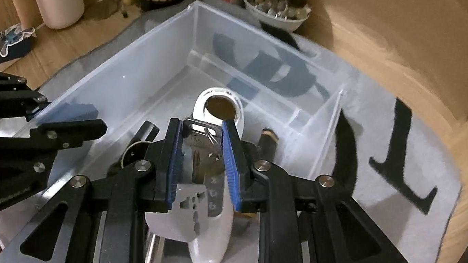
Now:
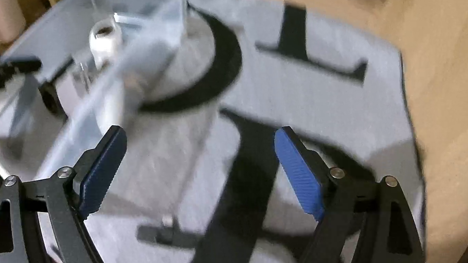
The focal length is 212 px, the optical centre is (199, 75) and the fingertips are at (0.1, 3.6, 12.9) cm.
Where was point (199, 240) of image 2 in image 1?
out of view
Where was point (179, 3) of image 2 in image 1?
[337, 100]
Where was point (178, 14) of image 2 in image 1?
[331, 115]
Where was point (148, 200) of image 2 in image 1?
out of view
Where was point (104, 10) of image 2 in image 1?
[204, 47]
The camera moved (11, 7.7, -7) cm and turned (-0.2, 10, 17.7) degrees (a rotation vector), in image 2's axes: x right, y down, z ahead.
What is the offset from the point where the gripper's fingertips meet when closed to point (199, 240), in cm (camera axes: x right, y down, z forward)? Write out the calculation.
Same point in image 1: out of view, so can't triangulate
Depth by eye ≈ 12.6 cm
Right of the camera ≈ 0.0 cm
Down from the camera ≈ 12.6 cm
From the fingertips = (right, down, depth) - fingertips = (0.0, 12.6, 12.6) - (0.1, 3.6, 12.9) = (-0.1, 9.0, -0.3) cm
Is that point where the fingertips would close? no
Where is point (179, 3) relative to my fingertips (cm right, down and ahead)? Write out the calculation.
Same point in image 1: (337, 100)
Lens distortion: too large to triangulate
Depth by eye ≈ 24.1 cm
Right of the camera ≈ -2.4 cm
Down from the camera ≈ -8.6 cm
From the fingertips = (right, down, depth) - fingertips = (-2.4, -8.6, 24.1) - (0.1, 3.6, 12.9) = (-2.5, -12.2, 11.2) cm
Is that point where the fingertips would close? no
